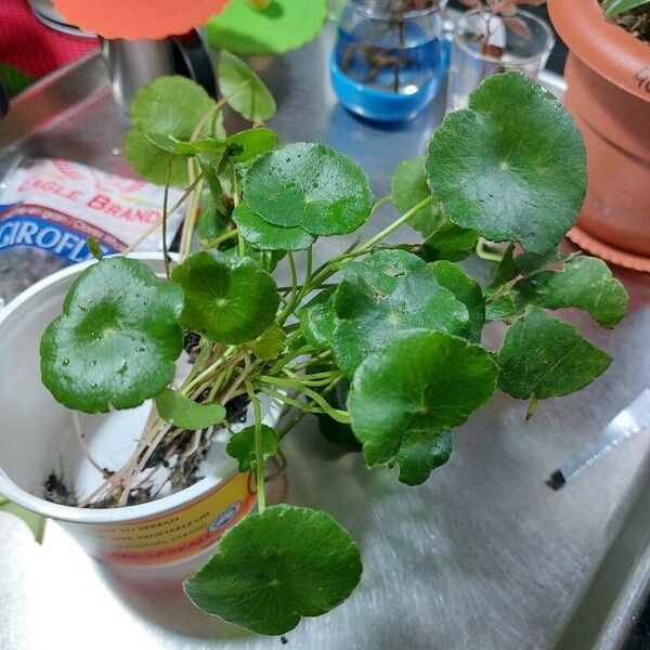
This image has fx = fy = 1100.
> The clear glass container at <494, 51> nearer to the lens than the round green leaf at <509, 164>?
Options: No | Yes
No
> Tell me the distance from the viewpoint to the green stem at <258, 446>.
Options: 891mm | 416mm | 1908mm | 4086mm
416mm
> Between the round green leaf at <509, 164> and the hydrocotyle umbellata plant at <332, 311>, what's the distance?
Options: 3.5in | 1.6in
3.5in
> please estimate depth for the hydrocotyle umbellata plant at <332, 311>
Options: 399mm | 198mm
399mm
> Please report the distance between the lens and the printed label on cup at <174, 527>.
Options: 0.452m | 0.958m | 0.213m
0.452m
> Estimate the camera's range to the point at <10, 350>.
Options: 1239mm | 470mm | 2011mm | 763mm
470mm
